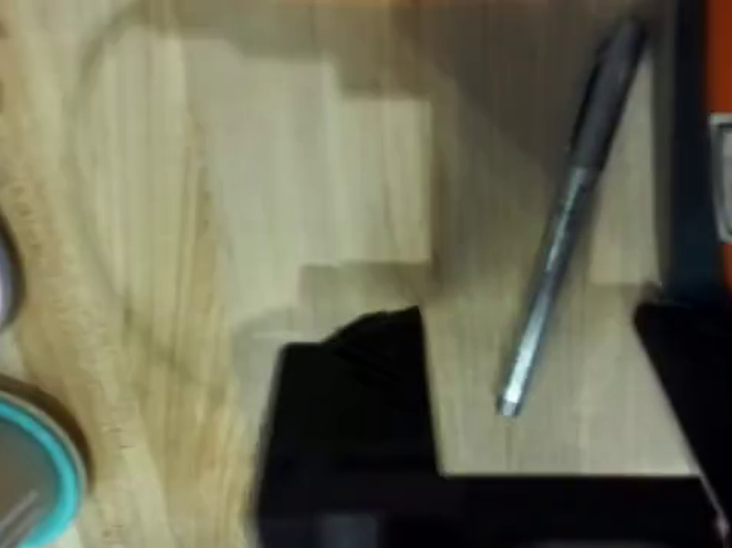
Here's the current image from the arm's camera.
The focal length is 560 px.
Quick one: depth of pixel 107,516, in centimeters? It's roughly 26.3 centimeters from the lens.
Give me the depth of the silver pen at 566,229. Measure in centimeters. The camera is 18.9 centimeters from the silver pen at 566,229.
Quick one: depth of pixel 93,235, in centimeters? 21.7 centimeters or so.
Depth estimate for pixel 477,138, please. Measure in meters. I'd say 0.188 meters.
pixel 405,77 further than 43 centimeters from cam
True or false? false
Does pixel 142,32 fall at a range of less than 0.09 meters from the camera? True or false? false
